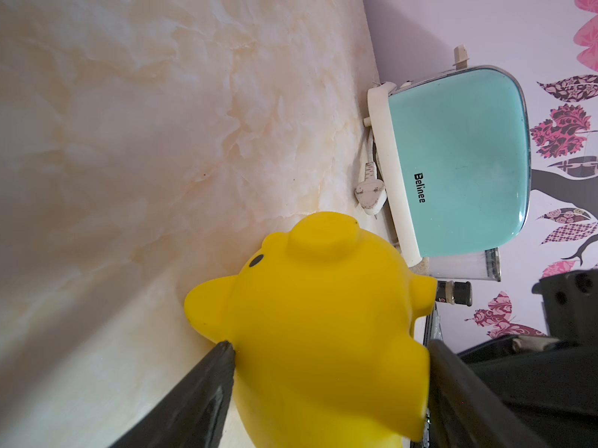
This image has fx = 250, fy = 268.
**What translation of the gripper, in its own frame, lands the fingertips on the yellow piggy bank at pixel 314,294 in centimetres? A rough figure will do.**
0 cm to the left, 2 cm up and 1 cm forward, gripper frame.

